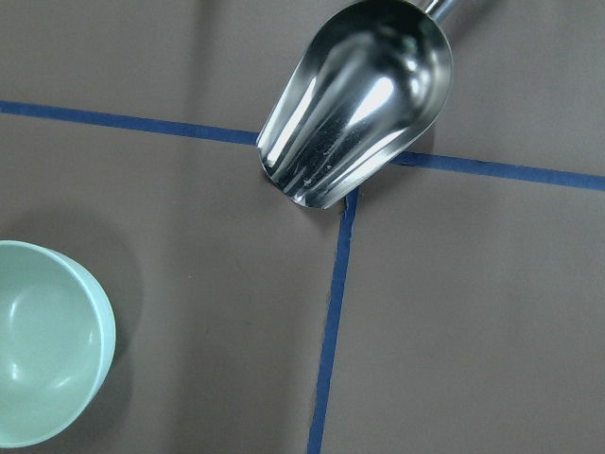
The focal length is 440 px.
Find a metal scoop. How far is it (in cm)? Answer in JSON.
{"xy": [369, 85], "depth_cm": 29.6}
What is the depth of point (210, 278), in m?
0.331
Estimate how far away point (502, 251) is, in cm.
31.1
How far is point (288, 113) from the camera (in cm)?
30.4
